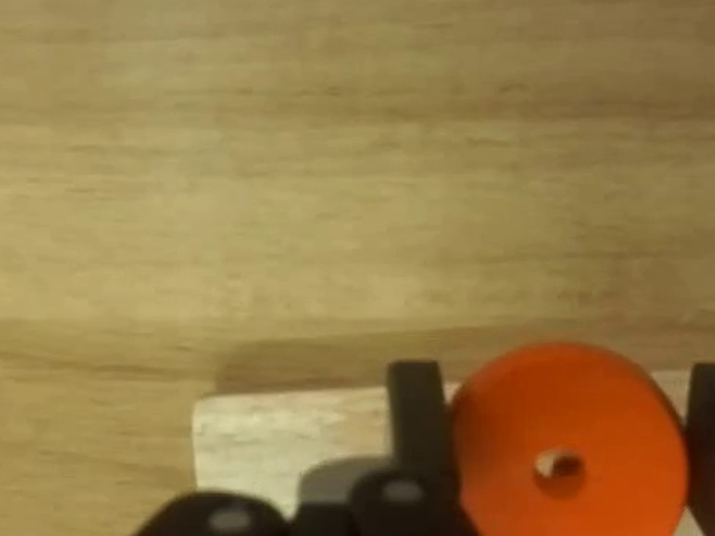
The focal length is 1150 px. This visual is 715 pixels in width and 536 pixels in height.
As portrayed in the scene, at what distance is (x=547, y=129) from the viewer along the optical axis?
20.7 cm

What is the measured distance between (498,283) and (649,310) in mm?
27

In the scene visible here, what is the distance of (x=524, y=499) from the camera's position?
0.554 feet

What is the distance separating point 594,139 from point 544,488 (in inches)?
2.65

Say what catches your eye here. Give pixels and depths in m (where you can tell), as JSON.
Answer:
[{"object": "wooden stand", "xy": [289, 426], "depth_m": 0.205}, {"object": "orange ring", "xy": [604, 506]}]

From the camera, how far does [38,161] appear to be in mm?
227

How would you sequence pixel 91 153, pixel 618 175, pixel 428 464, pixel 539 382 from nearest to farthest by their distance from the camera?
pixel 428 464 → pixel 539 382 → pixel 618 175 → pixel 91 153

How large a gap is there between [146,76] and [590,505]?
0.116 meters

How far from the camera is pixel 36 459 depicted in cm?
22.8

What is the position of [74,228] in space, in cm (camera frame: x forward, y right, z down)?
(22.5, -5.5, -0.8)

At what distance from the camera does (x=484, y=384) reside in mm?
171

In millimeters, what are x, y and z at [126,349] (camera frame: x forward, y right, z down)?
(223, -45, 16)

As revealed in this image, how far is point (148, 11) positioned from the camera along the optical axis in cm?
22.2

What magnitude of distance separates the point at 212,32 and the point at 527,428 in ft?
0.326

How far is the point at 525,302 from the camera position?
0.208m

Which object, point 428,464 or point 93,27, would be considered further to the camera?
point 93,27

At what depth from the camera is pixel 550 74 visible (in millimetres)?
206

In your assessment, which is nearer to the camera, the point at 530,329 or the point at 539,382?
the point at 539,382
